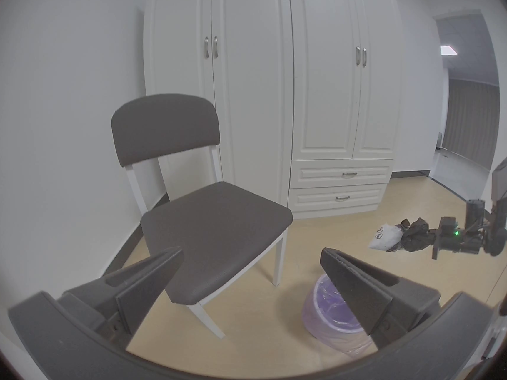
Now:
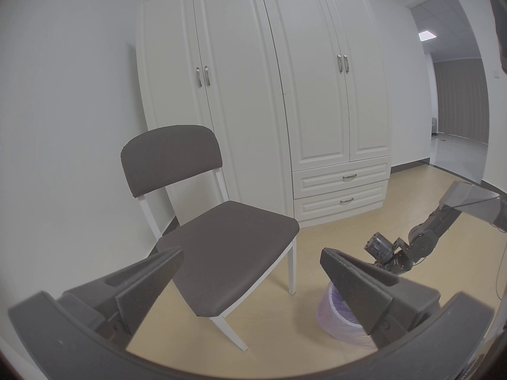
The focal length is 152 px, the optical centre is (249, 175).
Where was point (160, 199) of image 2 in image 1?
[153, 174]
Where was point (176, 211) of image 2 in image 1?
[168, 187]
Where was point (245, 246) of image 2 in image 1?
[234, 231]
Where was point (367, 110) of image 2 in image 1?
[378, 109]
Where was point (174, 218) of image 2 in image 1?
[165, 195]
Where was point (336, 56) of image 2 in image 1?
[355, 48]
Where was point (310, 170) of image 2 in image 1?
[310, 161]
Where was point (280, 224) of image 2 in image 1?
[273, 213]
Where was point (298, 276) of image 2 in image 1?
[284, 268]
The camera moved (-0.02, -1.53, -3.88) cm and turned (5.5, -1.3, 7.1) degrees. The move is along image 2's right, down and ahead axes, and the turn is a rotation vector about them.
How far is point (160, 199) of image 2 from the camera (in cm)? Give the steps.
Same point in image 1: (153, 174)
Lens distortion: too large to triangulate
Estimated depth ≈ 112.3 cm
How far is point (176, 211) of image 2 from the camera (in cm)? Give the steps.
Same point in image 1: (168, 187)
Lens distortion: too large to triangulate
Estimated depth ≈ 95.3 cm
